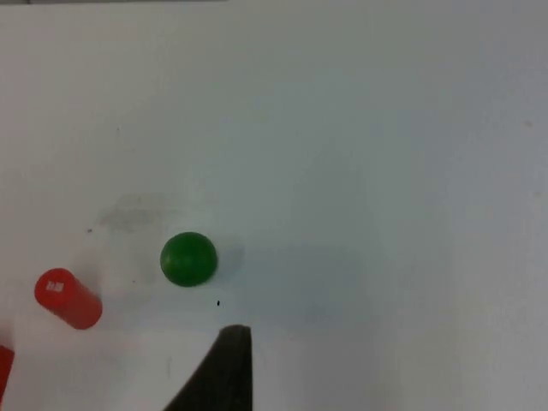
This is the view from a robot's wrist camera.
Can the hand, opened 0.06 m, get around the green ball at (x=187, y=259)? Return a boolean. True
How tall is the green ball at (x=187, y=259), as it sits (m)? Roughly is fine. 0.04
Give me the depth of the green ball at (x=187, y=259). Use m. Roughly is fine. 0.39
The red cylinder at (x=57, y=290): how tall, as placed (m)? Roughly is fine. 0.06
